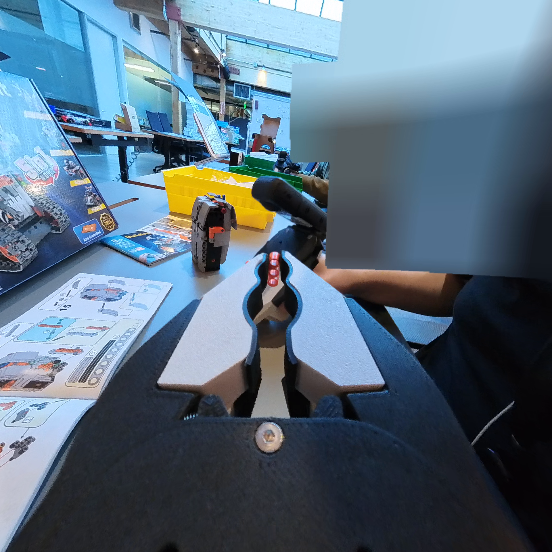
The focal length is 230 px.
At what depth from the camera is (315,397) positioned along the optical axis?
0.070 m

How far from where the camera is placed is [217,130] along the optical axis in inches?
58.04

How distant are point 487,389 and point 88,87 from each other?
22.445ft

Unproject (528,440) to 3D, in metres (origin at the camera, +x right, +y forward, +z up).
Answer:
(0.189, 0.173, -0.123)

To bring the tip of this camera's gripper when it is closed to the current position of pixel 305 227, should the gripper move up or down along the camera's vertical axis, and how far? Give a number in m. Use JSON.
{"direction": "up", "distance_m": 0.047}

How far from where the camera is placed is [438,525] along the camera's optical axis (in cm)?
3.9

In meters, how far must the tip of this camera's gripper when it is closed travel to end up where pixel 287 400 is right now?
0.148

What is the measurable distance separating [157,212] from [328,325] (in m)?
0.648

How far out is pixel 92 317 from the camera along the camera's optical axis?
0.860 ft

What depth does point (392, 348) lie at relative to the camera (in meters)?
0.074

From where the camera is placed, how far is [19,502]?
13.0cm

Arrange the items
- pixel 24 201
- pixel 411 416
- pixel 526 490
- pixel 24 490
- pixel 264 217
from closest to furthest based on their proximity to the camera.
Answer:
1. pixel 411 416
2. pixel 24 490
3. pixel 526 490
4. pixel 24 201
5. pixel 264 217

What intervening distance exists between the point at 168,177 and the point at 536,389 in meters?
0.696

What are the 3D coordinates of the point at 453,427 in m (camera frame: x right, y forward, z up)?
(0.042, 0.055, -0.036)

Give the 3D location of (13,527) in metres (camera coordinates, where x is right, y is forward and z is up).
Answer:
(-0.141, 0.124, -0.134)

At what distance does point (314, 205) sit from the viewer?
0.880ft

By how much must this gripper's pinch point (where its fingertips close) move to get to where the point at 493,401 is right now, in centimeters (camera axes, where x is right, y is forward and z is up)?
(19.1, 4.9, -12.4)

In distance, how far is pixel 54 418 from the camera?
163 millimetres

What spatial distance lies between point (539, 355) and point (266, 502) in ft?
0.796

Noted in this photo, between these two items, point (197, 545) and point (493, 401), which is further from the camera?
point (493, 401)

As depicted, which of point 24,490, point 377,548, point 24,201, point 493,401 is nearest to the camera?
point 377,548

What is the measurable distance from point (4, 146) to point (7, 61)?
5.554 meters

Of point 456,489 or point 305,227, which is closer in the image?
point 456,489

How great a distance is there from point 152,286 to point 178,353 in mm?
298

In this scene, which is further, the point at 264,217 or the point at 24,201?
the point at 264,217

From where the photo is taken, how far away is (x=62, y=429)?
158 mm

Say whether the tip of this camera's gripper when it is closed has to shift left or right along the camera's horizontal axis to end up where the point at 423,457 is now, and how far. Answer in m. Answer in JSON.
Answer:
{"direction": "right", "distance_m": 0.033}
